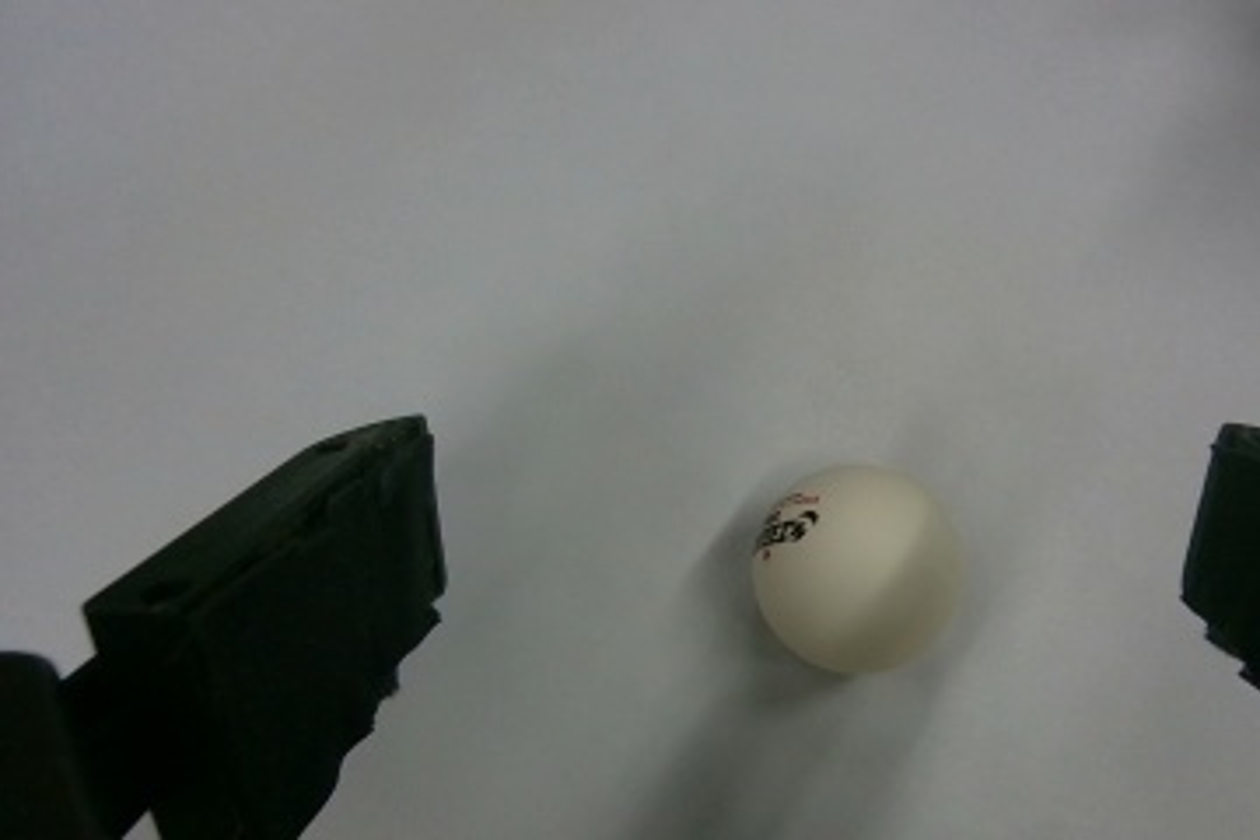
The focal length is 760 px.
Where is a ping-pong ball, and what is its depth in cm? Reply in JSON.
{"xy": [859, 561], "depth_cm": 13.3}
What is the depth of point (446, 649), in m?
0.158
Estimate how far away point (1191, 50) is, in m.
0.255
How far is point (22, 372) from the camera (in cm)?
17.6
